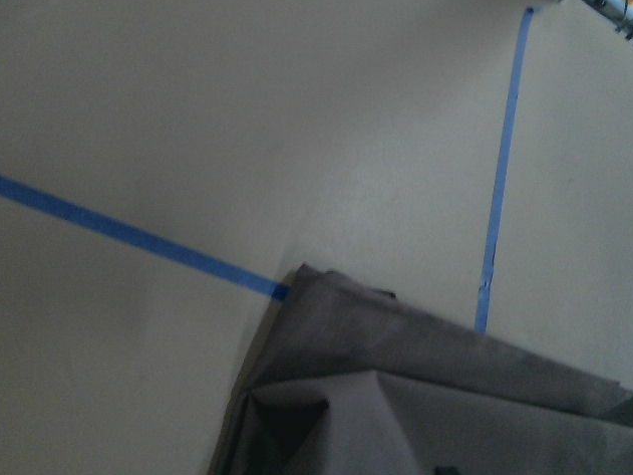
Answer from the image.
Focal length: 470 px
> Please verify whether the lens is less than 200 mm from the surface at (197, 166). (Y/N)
N
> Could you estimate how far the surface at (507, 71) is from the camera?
404 mm.
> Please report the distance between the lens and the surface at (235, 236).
I'd say 271 mm.
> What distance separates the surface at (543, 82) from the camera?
It's 420 mm away.
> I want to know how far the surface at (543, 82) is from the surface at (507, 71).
It comes to 43 mm.
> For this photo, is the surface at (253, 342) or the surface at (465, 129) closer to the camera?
Closer: the surface at (253, 342)
